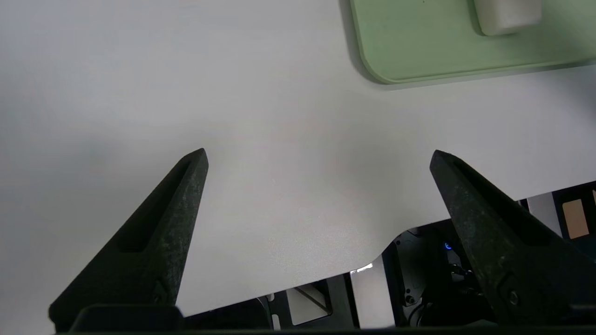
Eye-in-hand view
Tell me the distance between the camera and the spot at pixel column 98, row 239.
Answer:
Estimated at 23 centimetres.
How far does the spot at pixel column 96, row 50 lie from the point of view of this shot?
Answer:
Roughly 24 centimetres from the viewpoint.
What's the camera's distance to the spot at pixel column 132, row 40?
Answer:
Roughly 25 centimetres from the viewpoint.
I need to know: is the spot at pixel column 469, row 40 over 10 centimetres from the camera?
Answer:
yes
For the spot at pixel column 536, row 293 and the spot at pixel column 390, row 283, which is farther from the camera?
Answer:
The spot at pixel column 390, row 283.
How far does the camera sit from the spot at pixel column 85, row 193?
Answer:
Close to 23 centimetres.
